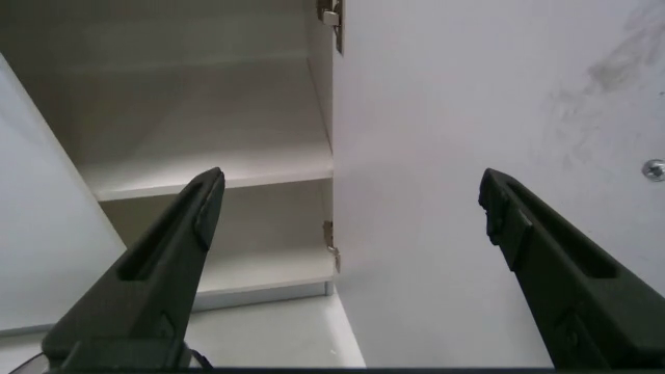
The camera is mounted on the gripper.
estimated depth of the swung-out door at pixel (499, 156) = 17.6 cm
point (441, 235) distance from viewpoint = 25.0 cm
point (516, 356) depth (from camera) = 19.6 cm
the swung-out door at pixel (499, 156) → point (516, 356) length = 11.8 cm
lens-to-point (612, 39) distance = 11.5 cm
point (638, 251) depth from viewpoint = 12.3 cm
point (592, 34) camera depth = 12.0 cm
